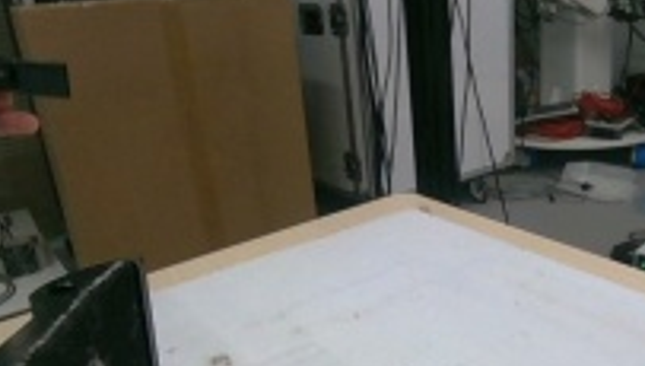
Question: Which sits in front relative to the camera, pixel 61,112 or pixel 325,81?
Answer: pixel 61,112

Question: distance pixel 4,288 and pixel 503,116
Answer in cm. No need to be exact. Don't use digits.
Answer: one hundred ninety-two centimetres

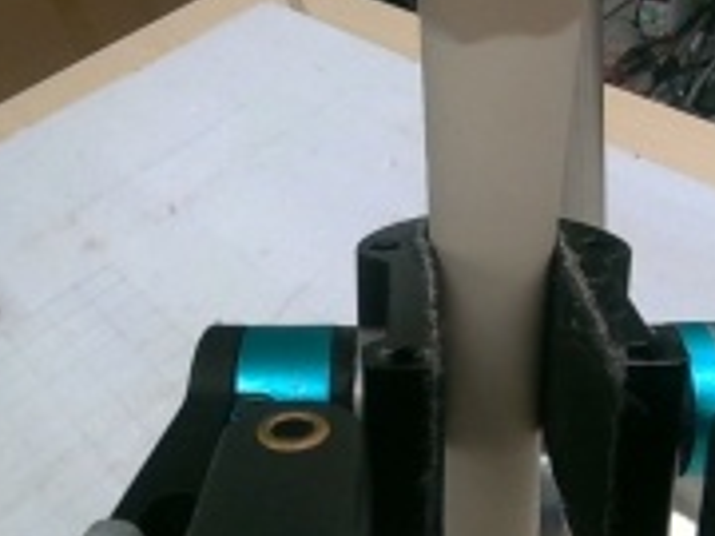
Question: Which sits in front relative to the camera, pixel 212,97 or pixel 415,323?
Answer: pixel 415,323

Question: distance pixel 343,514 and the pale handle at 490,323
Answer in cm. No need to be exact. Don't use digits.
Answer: four centimetres

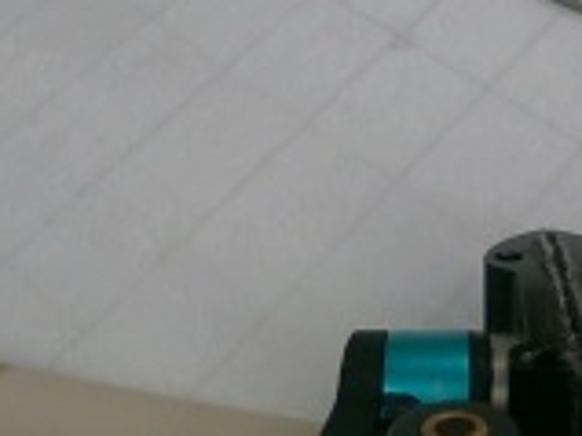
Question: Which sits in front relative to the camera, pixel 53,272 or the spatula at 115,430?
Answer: the spatula at 115,430

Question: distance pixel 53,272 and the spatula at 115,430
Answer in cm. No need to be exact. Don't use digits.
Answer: three centimetres

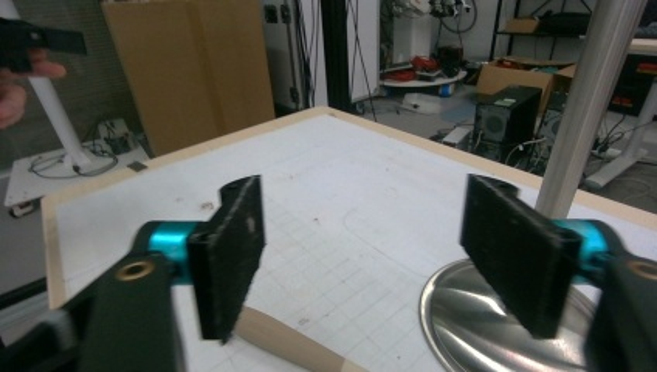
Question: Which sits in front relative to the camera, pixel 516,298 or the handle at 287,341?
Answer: pixel 516,298

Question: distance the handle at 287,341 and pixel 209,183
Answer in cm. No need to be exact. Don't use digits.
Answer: thirty-two centimetres

